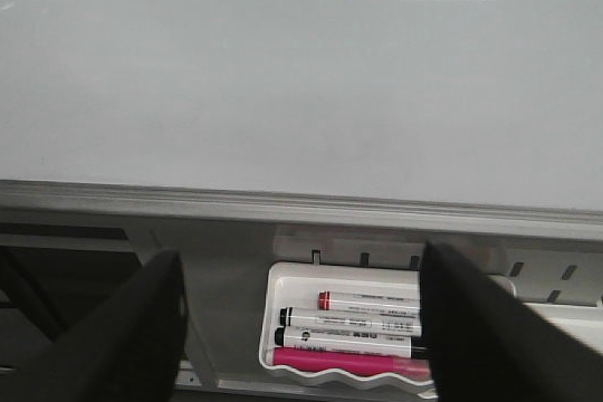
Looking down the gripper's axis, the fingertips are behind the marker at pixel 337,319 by 25.2 centimeters.
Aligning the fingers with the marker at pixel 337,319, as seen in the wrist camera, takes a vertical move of 21.6 centimeters down.
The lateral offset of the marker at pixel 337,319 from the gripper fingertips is 3.0 centimeters right.
